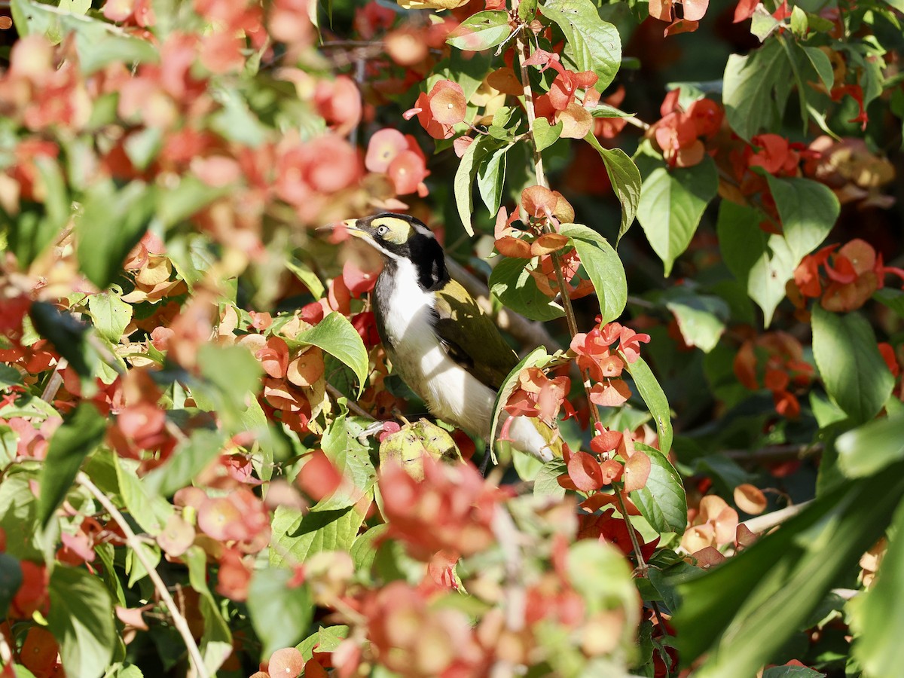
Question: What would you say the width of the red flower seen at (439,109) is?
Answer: ~2.9 cm

